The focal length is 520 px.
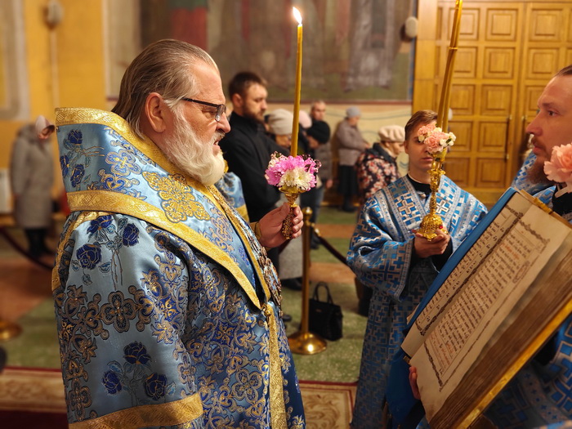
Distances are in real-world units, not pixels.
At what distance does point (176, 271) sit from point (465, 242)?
75 cm

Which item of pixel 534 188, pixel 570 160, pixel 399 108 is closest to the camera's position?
pixel 570 160

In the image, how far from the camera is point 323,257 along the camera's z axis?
238 inches

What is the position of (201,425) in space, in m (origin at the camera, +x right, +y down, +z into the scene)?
(-0.21, 0.53, 1.29)

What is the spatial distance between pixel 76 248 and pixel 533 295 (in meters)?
0.97

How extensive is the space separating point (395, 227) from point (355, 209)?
6450 millimetres

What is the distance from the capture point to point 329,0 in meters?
8.30

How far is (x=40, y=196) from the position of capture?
498 centimetres

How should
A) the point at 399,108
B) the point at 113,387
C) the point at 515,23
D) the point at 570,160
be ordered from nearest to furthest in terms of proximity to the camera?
the point at 570,160
the point at 113,387
the point at 515,23
the point at 399,108

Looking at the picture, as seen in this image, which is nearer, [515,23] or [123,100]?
[123,100]

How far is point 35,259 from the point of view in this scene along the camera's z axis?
4270 millimetres

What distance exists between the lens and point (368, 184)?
10.9ft

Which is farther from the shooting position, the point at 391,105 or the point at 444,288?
the point at 391,105

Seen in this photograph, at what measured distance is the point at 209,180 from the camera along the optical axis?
153 cm

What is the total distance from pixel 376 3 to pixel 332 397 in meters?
6.64

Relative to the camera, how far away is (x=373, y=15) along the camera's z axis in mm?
8047

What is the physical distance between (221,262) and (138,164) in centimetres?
33

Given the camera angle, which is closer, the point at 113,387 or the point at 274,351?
the point at 113,387

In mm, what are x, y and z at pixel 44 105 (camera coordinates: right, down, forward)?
(-3940, -1773, 8477)

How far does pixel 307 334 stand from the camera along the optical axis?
150 inches

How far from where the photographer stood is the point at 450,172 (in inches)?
263

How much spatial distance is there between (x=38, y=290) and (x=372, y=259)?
164 inches

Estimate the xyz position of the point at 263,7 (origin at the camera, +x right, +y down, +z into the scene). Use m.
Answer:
(-0.37, -3.39, 8.53)
